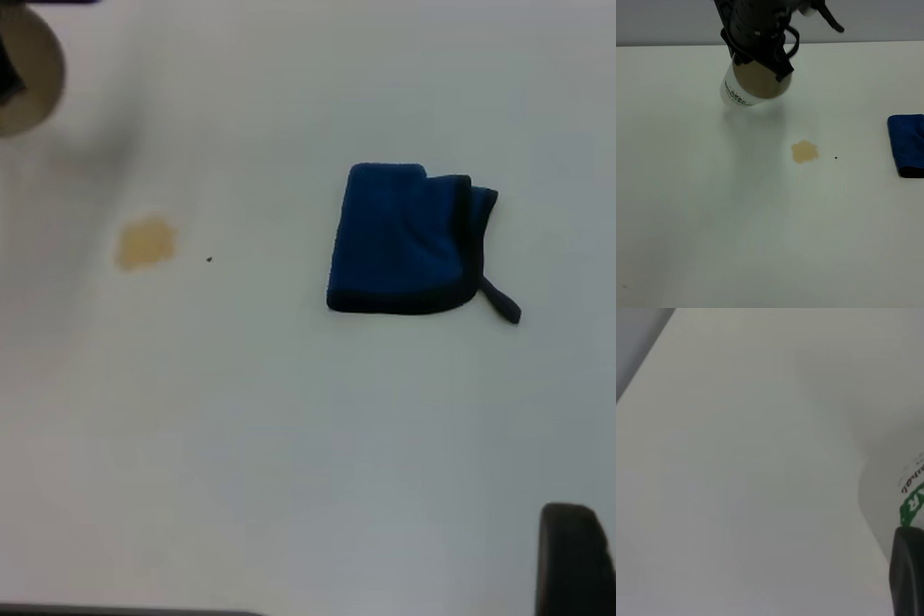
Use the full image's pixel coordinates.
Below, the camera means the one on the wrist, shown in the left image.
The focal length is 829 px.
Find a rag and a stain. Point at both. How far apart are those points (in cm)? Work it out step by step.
Rag: at (403, 239), depth ≈ 57.7 cm
Stain: at (147, 245), depth ≈ 59.9 cm
Gap in the image plane ≈ 18.4 cm
Depth gap = 59.9 - 57.7 = 2.2 cm
Straight-line distance = √(gap in the image plane² + depth gap²) = √(18.4² + 2.2²) = 18.5 cm
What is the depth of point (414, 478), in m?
0.495
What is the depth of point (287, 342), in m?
0.550
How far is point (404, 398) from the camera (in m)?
0.524
